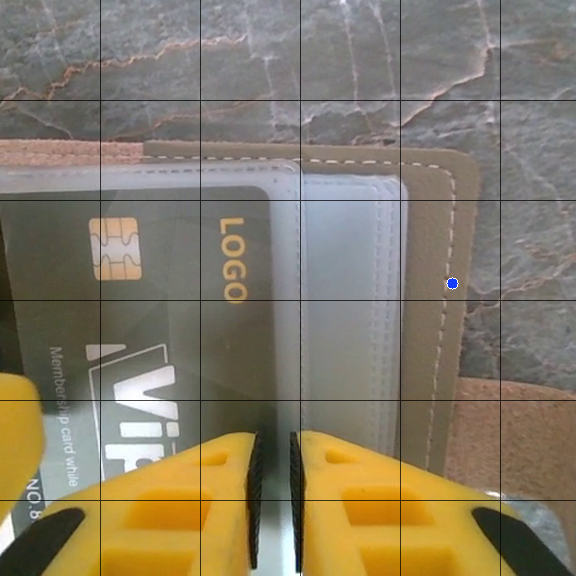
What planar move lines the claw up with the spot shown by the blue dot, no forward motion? 1.2 inches right and 1.3 inches up in the tool frame.
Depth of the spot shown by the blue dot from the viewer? 3.3 inches, roughly.
